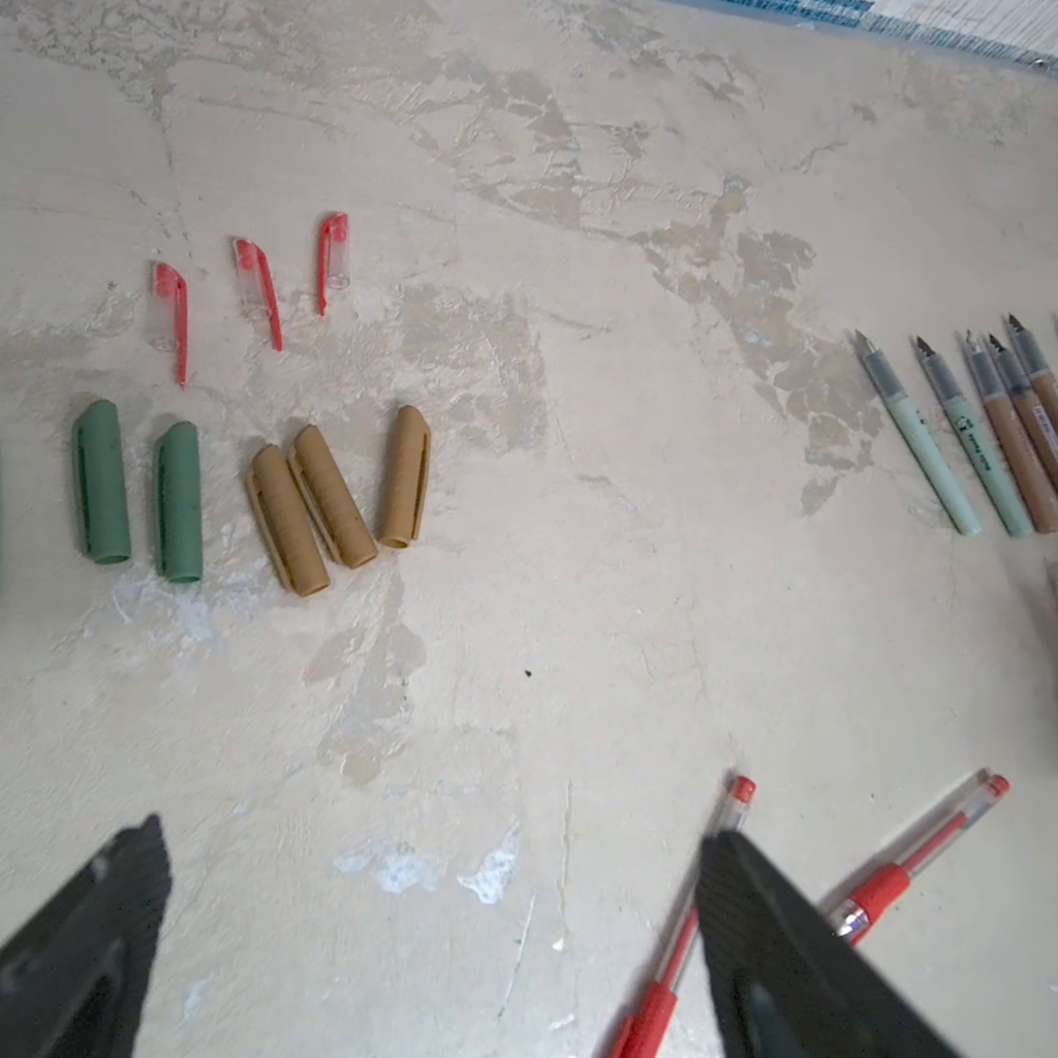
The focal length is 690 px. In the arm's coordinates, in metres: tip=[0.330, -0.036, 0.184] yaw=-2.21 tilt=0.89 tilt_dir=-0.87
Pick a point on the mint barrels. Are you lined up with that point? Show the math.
Mint barrels: at (918, 434)
Going straight down, the gripper lands at: (291, 821)
Offset right in the picture: about 0.343 m
Offset up in the picture: about 0.181 m
Picture right, in the arm's axes = (cos(yaw), sin(yaw)) = (cos(-2.21), sin(-2.21)) = (-0.597, -0.803)
Picture up, in the arm's axes = (-sin(yaw), cos(yaw)) = (0.803, -0.597)
Move = offset right * picture right + offset up * picture up = 0.343 * (-0.597, -0.803) + 0.181 * (0.803, -0.597) = (-0.059, -0.383) m
Goal = tip + move = (0.330, -0.036) + (-0.059, -0.383) = (0.271, -0.419) m
Length of the move = sqrt((-0.059)^2 + (-0.383)^2) = 0.388 m
Lined up (within 0.02 m)? 0.388 >= 0.02, so no
